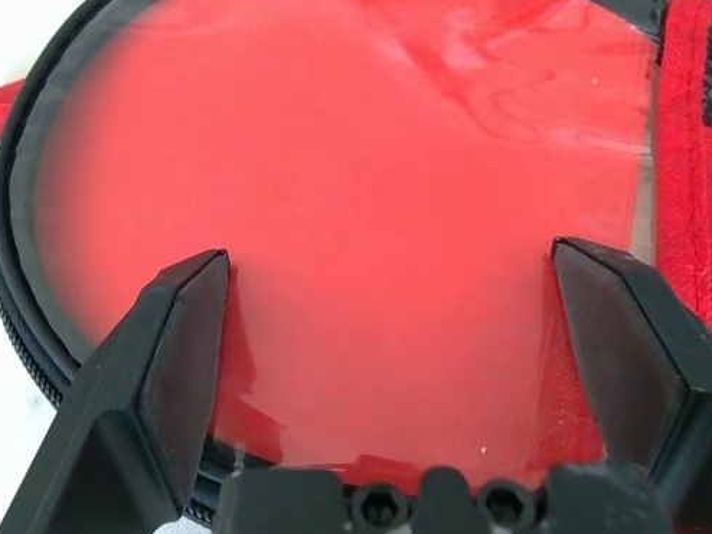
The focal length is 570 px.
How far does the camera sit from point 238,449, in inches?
Around 4.5 inches.

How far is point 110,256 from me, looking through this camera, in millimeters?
Roughly 133 millimeters from the viewpoint.

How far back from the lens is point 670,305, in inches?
Point 670,305 sits about 3.4 inches away.

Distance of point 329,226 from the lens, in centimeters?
Maybe 13.6 centimeters.

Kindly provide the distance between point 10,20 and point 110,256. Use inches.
4.2 inches or so.

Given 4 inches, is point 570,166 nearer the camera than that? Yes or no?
No

